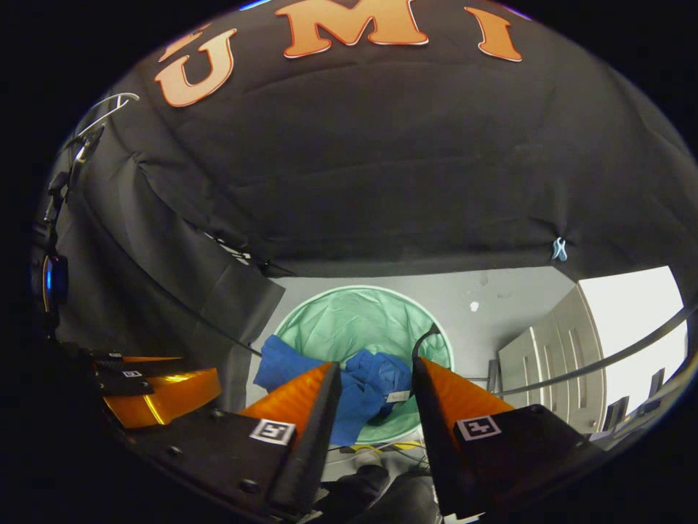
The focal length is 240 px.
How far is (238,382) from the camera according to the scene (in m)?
0.985

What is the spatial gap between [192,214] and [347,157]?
2.081 ft

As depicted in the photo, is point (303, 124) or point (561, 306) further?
point (303, 124)

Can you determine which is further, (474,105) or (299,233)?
(299,233)

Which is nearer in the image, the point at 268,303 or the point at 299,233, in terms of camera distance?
the point at 299,233

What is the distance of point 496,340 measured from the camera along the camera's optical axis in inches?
33.36

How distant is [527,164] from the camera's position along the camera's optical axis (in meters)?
0.559

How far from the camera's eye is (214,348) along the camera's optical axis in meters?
0.935

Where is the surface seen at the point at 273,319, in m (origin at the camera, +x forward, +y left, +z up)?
(1.151, 0.405, -0.336)

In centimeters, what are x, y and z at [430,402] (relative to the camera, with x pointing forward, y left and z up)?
(8.7, -3.7, -7.6)

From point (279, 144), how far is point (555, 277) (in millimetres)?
1448

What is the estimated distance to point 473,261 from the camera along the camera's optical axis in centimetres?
100.8

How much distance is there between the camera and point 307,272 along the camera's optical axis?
1101 mm

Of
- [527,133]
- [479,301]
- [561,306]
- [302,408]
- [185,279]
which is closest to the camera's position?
[302,408]

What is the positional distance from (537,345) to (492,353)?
0.418 meters

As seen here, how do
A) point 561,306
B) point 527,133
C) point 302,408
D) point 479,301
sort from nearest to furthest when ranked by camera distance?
point 302,408
point 561,306
point 527,133
point 479,301

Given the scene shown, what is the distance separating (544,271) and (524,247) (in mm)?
263

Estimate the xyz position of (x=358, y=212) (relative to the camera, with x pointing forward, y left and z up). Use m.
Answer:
(0.802, -0.033, 0.198)

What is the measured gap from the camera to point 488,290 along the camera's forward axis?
3.309ft

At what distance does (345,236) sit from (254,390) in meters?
1.029

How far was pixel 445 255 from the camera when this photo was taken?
98.6 cm

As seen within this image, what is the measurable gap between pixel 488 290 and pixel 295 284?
100.3cm

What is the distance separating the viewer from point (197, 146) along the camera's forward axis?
524mm
